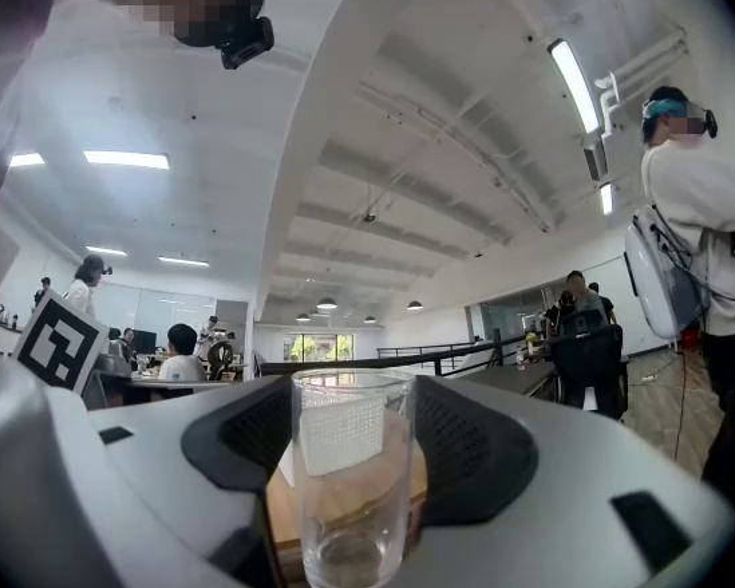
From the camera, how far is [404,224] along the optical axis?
438.4 cm

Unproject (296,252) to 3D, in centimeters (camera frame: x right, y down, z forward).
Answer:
(-176.0, -102.5, 480.9)

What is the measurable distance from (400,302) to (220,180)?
6.51m

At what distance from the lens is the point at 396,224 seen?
4393 millimetres

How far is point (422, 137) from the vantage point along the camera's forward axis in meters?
2.19

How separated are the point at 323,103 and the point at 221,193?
3322 millimetres

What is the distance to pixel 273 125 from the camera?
188.7 cm

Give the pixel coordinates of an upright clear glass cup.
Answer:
[352, 482]

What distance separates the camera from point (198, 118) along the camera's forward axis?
150.4cm

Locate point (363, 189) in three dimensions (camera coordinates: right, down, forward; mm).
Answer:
(-55, -1804, 3265)

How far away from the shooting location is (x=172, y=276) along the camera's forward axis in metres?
4.01

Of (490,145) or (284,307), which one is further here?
(284,307)

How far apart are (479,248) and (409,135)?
14.276ft

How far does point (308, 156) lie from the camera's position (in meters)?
0.99

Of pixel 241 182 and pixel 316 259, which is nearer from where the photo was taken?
pixel 241 182

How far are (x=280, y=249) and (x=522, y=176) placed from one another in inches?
150.33

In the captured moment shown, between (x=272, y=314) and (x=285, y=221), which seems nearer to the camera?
(x=285, y=221)

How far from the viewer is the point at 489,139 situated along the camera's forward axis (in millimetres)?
2045
